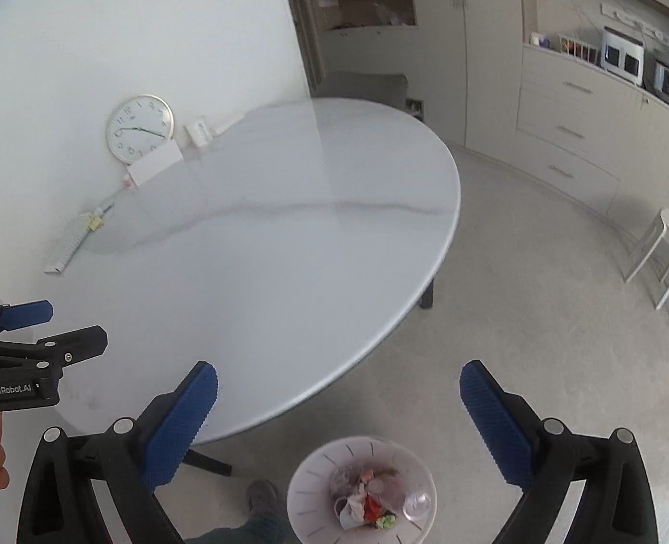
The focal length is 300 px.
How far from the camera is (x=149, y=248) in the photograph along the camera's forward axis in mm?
541

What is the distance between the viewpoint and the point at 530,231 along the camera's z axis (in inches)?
52.22

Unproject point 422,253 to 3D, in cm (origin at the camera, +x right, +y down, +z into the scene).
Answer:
(12.2, -2.5, 39.7)

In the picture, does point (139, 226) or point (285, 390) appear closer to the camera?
point (285, 390)

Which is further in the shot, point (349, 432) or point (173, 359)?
point (349, 432)

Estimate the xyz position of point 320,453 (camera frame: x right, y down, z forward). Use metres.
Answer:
(-0.025, 0.313, 0.439)

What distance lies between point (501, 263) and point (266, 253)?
117.9 centimetres

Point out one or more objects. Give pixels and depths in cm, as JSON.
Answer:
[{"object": "waste bin", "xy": [361, 500], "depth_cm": 47.9}]

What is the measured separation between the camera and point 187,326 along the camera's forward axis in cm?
38.8

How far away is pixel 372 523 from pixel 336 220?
61.9cm

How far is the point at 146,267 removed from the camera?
50.2 centimetres

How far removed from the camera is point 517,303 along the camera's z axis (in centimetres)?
107.8

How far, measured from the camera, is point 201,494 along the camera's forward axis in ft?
2.603

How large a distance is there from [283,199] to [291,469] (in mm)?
859

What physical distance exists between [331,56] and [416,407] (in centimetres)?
297.5

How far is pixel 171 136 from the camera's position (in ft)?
2.715

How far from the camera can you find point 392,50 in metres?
1.825

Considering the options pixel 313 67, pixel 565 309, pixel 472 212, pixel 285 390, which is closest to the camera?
pixel 285 390
